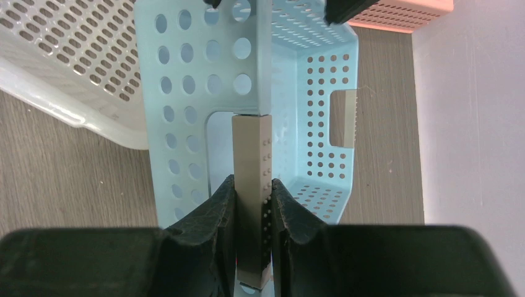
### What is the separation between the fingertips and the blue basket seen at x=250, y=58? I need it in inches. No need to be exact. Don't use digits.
Three inches.

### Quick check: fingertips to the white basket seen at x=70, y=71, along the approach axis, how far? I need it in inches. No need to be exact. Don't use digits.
Six inches.

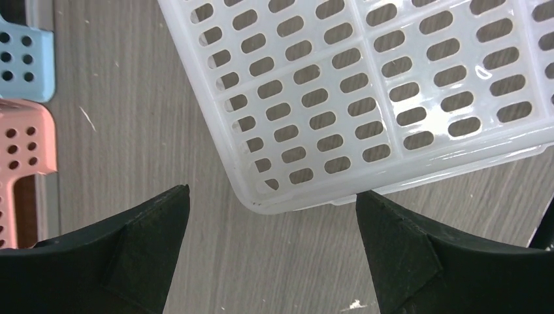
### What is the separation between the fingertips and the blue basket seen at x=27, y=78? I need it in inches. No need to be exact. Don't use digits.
Ten inches.

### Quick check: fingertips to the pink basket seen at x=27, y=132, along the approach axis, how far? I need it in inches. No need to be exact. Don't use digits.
Four inches.

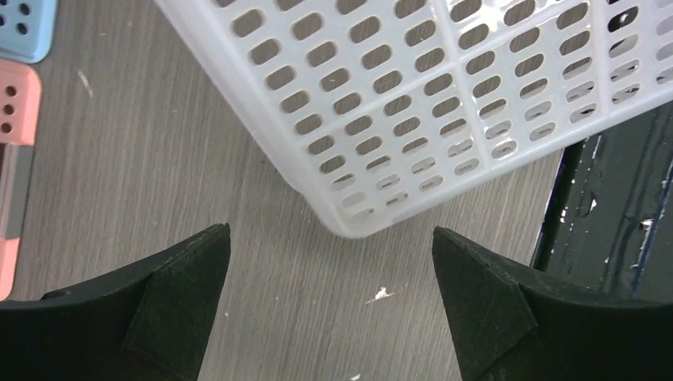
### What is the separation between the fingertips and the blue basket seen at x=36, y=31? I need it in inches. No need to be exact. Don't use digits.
Twelve inches.

